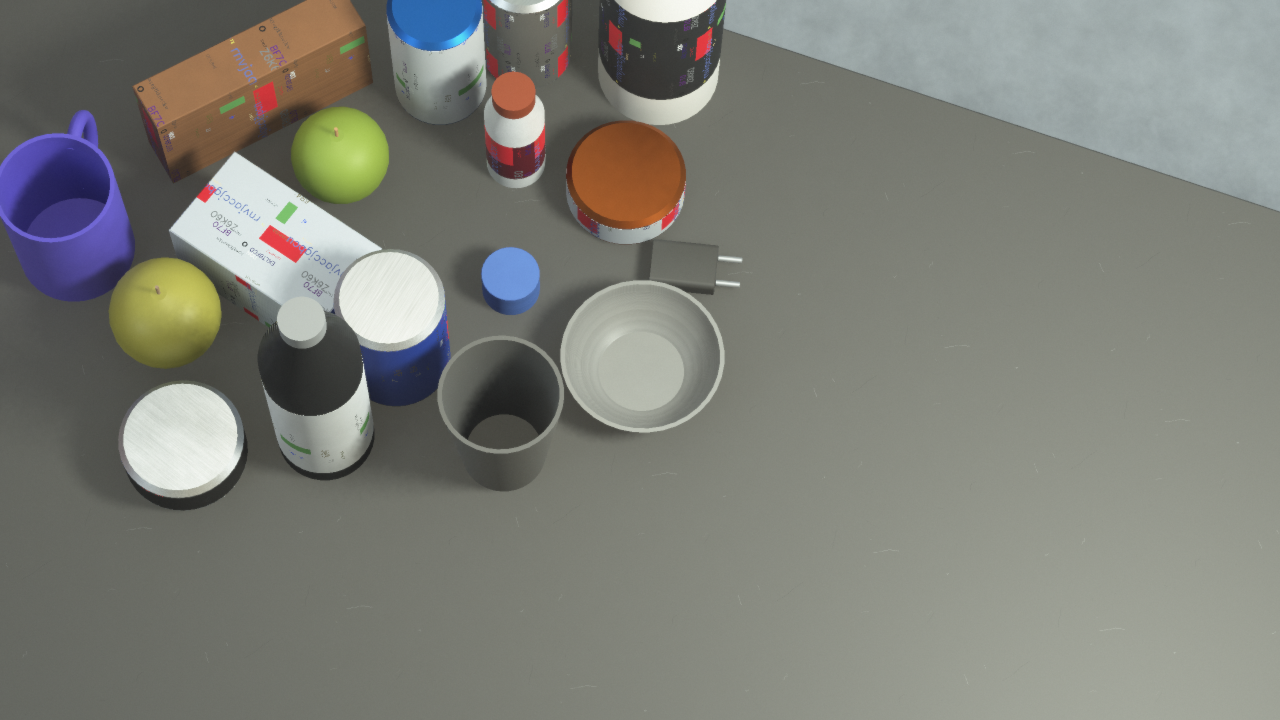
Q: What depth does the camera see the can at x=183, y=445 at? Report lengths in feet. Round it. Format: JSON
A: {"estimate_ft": 6}
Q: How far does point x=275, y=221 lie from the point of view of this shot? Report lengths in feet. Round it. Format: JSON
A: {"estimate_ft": 7}
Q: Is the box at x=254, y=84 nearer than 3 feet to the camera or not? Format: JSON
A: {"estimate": false}
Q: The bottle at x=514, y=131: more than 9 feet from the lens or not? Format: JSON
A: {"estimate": false}
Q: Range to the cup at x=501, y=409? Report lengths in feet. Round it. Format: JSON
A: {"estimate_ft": 7}
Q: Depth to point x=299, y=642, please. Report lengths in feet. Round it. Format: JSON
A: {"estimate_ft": 6}
